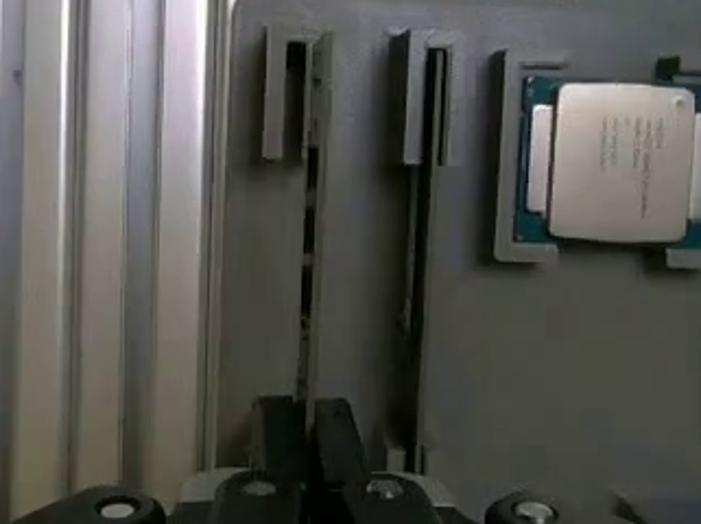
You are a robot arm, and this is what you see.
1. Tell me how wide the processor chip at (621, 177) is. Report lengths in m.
roughly 0.038 m
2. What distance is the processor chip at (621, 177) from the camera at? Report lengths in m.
Close to 0.227 m.
